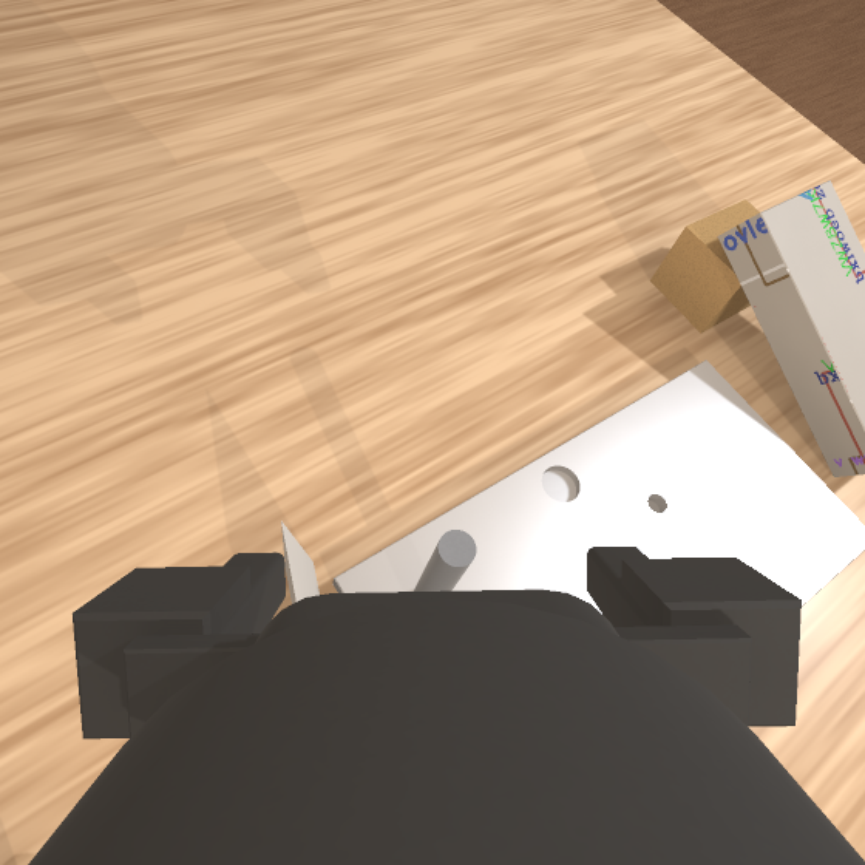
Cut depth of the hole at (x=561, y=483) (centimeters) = 0.5
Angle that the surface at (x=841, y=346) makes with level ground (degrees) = 23
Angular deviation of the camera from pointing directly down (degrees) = 31
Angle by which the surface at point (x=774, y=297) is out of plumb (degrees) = 0
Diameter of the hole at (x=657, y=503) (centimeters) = 0.9
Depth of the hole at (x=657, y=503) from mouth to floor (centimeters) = 0.7
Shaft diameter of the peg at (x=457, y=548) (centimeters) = 1.2
